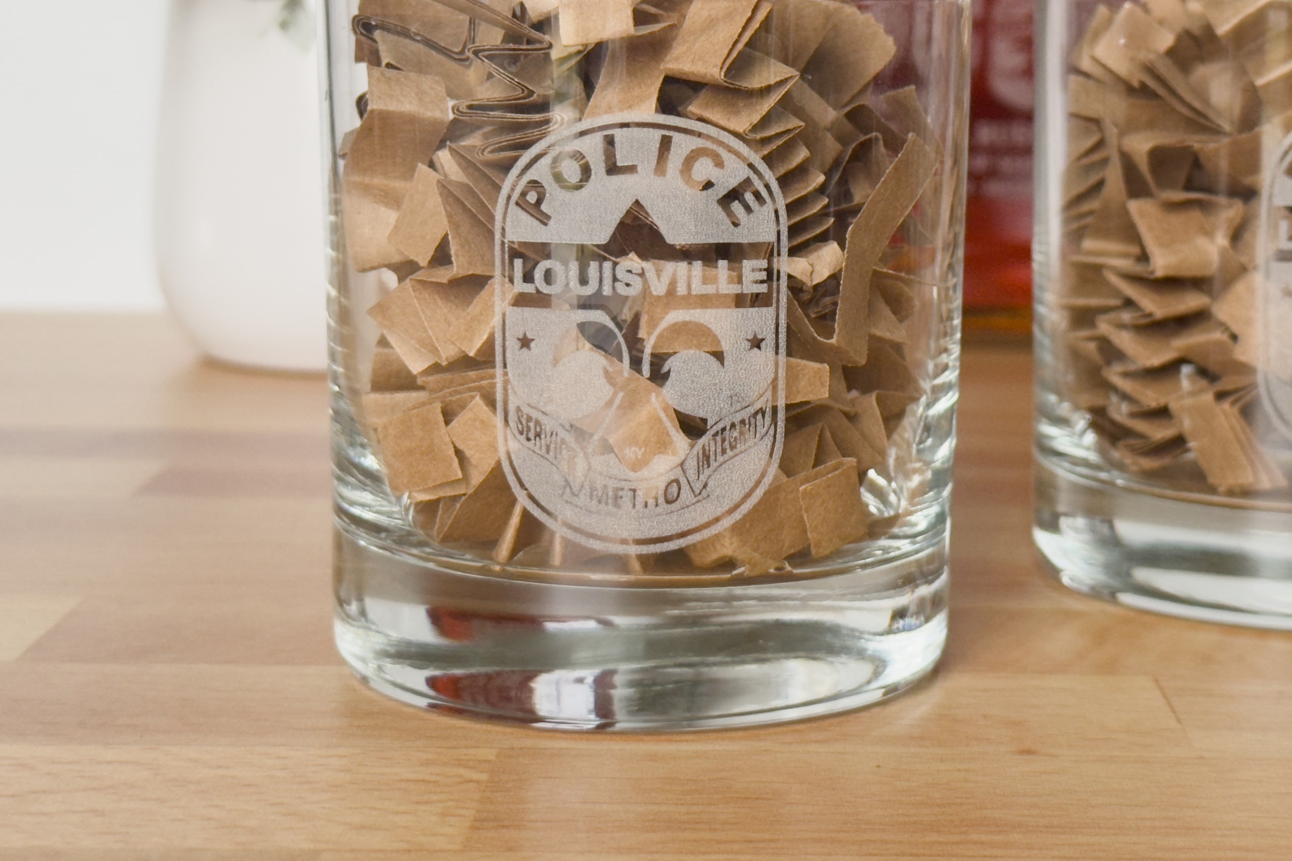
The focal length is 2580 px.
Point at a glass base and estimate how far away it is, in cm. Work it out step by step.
Pixel: (635, 641)
Edge pixels: (336, 636), (944, 646)
Apparent span = sqrt((944 - 336)**2 + (646 - 636)**2) = 608 px
True span ~ 7.7 cm
Distance from the camera = focal length * true span / apparent span = 2580 * 7.7 / 608 = 32.7 cm
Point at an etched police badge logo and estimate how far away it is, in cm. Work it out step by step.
Pixel: (641, 331)
Edge pixels: (638, 552), (644, 117)
Apparent span = sqrt((644 - 638)**2 + (552 - 117)**2) = 435 px
True span ~ 5.4 cm
Distance from the camera = focal length * true span / apparent span = 2580 * 5.4 / 435 = 32.0 cm
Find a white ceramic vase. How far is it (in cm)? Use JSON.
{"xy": [241, 179], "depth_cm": 53.5}
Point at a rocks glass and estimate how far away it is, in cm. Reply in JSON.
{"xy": [641, 335], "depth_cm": 31.8}
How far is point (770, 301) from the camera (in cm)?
32.1
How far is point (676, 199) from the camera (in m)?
0.317
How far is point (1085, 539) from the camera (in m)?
0.389
